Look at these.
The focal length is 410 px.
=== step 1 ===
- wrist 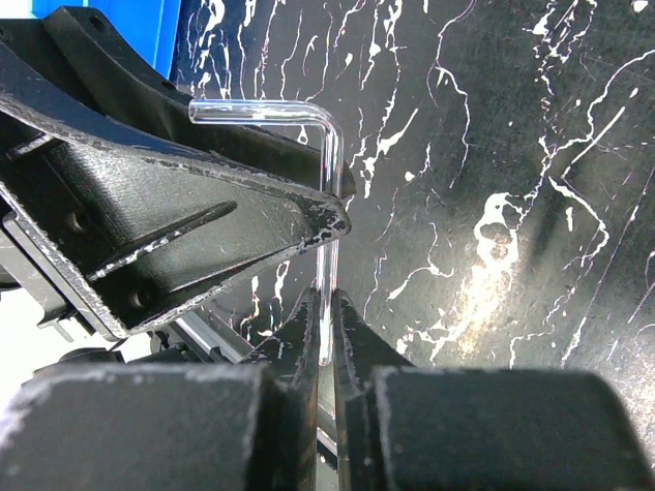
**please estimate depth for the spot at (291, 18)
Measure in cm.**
29.7 centimetres

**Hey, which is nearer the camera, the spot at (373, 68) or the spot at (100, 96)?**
the spot at (100, 96)

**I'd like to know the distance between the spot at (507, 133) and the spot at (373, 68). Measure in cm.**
9.7 centimetres

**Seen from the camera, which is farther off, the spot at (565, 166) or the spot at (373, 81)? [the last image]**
the spot at (373, 81)

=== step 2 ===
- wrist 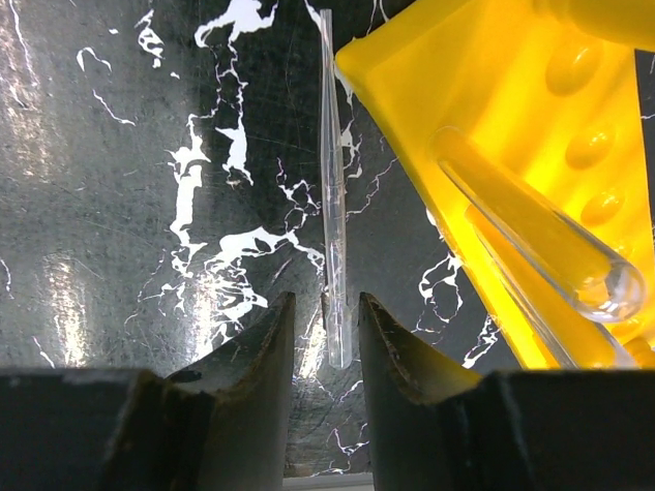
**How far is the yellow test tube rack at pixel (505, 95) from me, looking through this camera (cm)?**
12.0 centimetres

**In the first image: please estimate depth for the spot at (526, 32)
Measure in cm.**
19.0 centimetres

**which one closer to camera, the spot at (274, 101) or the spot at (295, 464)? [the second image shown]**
the spot at (274, 101)

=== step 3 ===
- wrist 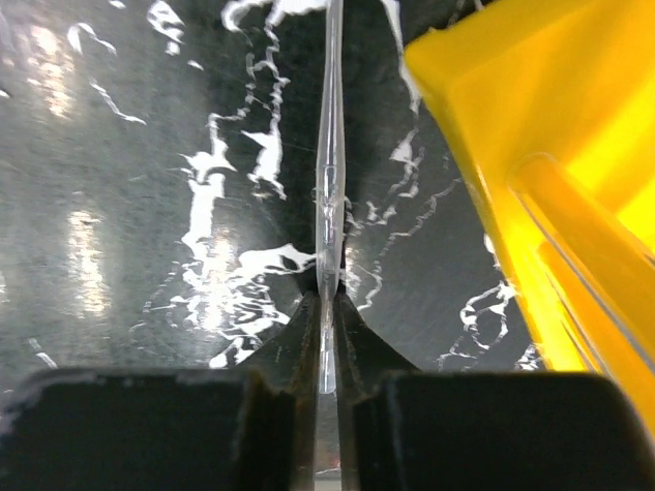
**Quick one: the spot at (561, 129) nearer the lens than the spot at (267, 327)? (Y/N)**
Y

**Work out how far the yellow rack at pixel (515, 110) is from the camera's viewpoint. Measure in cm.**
8.7 centimetres

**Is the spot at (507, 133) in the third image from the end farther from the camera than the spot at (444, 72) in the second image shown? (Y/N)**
Y

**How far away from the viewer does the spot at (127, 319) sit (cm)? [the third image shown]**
15.0 centimetres

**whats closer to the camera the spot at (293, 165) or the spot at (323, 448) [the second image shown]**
the spot at (293, 165)

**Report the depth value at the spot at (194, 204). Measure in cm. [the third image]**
11.6 centimetres

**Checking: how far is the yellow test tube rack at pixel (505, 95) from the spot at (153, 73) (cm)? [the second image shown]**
10.3 centimetres

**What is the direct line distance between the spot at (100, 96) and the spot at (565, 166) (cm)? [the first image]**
19.8 centimetres

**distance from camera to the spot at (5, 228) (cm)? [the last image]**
11.7 centimetres

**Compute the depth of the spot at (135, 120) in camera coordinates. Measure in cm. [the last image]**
9.8 centimetres

